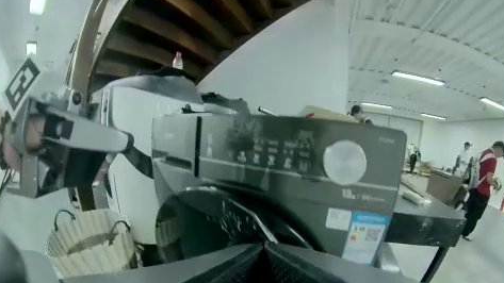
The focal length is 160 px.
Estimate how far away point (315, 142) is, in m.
0.25
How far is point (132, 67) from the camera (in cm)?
116.6
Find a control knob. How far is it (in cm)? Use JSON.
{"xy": [345, 162], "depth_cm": 22.7}
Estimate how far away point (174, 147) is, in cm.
36.0
